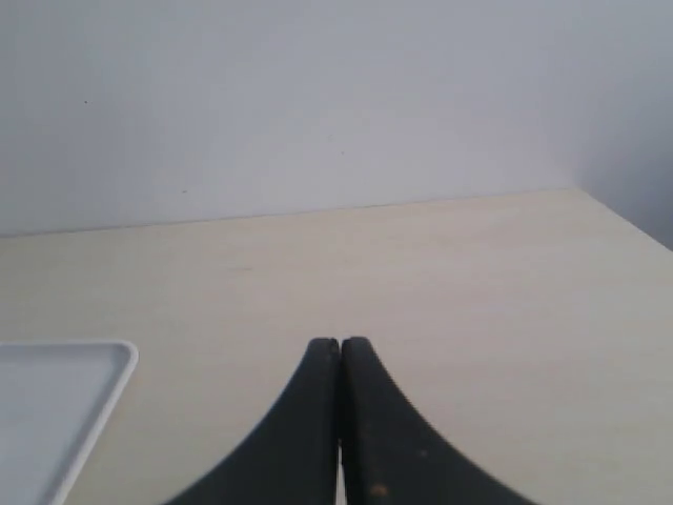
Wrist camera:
| depth to the spot at pixel [410, 186] | 0.70 meters |
| the spot at pixel [72, 445]/the spot at pixel [165, 370] closer to camera | the spot at pixel [72, 445] |
| the white tray near [96, 396] depth | 0.41 meters |
| the spot at pixel [222, 351] range from camera | 0.45 meters |
| the spot at pixel [165, 46] camera depth | 0.59 meters |
| distance from camera to the spot at pixel [191, 165] | 0.66 meters |
| camera-to-spot at pixel [56, 429] distance | 0.38 meters |
